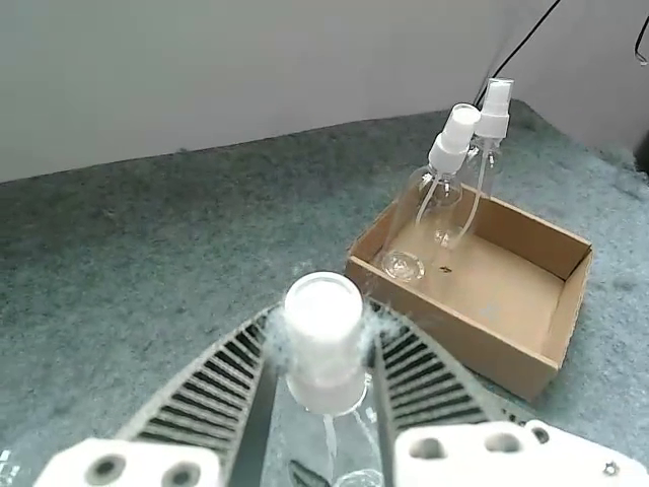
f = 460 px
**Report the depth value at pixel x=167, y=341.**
301 mm

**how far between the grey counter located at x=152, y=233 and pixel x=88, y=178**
93 mm

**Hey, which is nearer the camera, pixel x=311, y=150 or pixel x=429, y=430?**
pixel x=429, y=430

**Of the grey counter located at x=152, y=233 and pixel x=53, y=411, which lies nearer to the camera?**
pixel x=53, y=411

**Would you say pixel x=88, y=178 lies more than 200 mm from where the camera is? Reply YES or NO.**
YES

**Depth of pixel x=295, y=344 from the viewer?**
112 mm

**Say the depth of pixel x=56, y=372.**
274 mm

